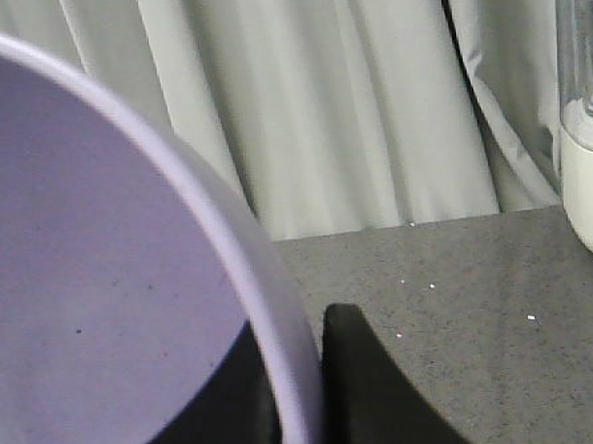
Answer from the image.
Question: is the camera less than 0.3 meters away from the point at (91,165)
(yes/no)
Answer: yes

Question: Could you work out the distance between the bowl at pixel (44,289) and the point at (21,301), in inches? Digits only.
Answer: 0.3

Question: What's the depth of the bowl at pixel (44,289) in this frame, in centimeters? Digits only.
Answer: 17.7

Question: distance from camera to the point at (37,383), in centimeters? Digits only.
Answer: 18.2

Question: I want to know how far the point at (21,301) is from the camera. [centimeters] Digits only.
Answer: 17.9

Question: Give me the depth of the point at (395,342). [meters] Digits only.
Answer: 0.785

